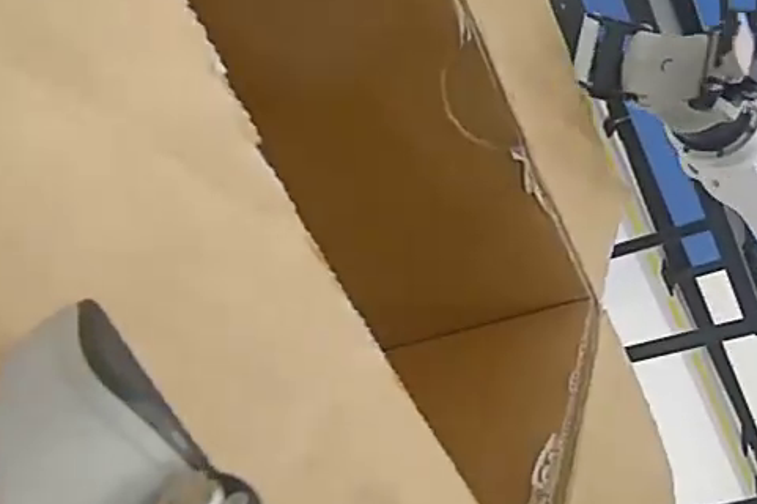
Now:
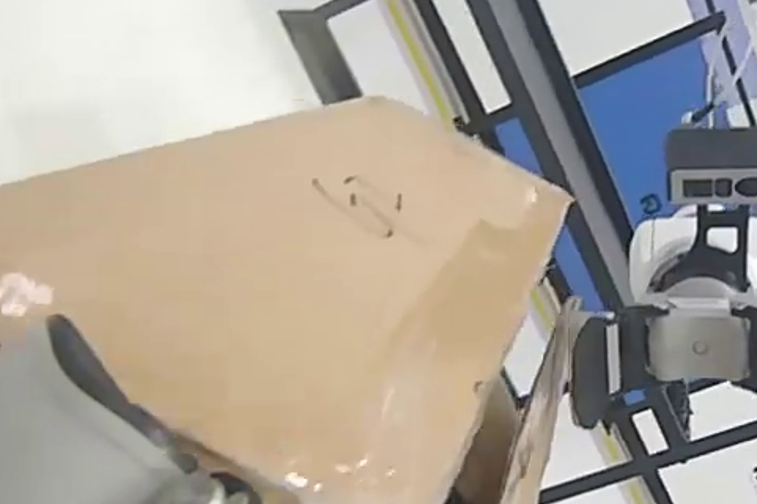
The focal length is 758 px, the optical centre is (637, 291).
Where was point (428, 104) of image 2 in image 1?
out of view
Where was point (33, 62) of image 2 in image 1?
out of view
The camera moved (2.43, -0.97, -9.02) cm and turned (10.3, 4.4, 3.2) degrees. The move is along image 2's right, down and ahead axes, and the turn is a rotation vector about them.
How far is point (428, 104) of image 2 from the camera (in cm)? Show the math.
Same point in image 1: out of view, so can't triangulate
Depth by eye: about 292.1 cm
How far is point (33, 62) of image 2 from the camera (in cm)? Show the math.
Same point in image 1: out of view, so can't triangulate
Depth by eye: about 38.7 cm
